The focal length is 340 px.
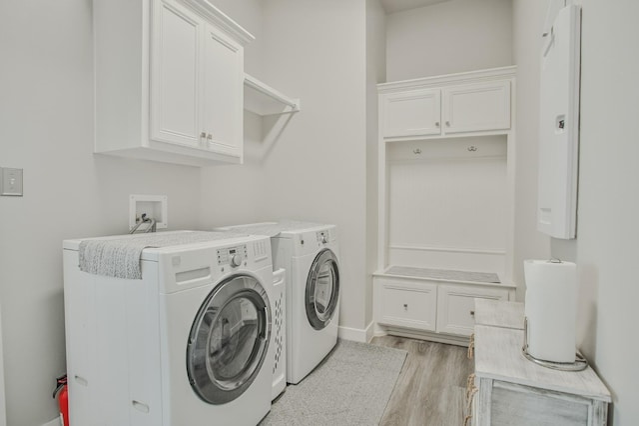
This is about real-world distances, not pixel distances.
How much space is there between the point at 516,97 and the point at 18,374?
3.58 meters

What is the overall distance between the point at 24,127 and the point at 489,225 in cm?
332

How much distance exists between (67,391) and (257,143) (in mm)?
2309

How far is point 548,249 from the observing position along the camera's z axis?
5.47 ft

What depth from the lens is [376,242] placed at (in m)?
3.22

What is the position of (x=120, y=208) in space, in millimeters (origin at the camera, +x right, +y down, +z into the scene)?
(-1159, -26, 1958)

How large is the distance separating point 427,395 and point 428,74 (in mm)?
2799

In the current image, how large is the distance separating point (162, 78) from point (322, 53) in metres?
1.73

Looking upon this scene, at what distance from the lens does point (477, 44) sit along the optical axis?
3148mm

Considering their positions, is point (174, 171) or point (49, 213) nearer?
point (49, 213)

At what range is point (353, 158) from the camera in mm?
2912

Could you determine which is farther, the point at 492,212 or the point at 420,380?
the point at 492,212

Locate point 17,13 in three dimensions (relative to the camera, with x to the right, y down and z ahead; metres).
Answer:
(-1.36, -0.90, 1.52)

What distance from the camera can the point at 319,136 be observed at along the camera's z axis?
10.0 ft

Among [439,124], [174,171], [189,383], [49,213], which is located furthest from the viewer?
[439,124]

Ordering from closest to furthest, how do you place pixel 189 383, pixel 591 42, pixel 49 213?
pixel 591 42 → pixel 189 383 → pixel 49 213

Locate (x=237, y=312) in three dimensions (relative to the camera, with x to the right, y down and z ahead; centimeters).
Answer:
(-39, 47, 158)

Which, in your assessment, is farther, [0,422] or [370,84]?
[370,84]

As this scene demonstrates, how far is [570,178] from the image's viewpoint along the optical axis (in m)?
1.23

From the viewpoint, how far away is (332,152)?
3000 mm

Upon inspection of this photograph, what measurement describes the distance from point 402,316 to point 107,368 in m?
2.29

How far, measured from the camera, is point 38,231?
1.60 metres

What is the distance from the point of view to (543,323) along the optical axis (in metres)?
1.11
